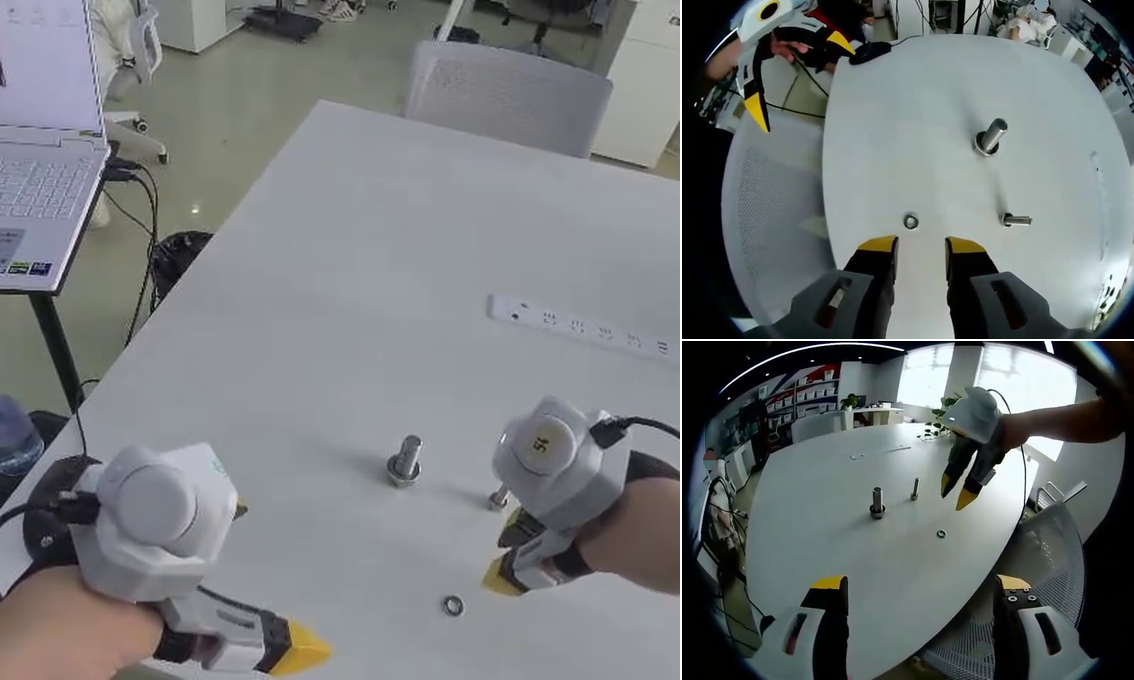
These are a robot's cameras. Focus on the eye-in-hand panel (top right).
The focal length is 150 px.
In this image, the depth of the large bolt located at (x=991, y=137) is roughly 0.158 metres.
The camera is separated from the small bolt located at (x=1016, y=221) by 0.137 metres.
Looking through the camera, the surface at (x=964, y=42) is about 0.289 metres away.
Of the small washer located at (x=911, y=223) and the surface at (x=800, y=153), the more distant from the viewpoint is the surface at (x=800, y=153).
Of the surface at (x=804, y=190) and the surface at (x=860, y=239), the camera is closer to the surface at (x=860, y=239).
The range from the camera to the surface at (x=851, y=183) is 0.214 metres.
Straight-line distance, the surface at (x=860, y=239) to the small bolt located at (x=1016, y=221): 0.199 metres.
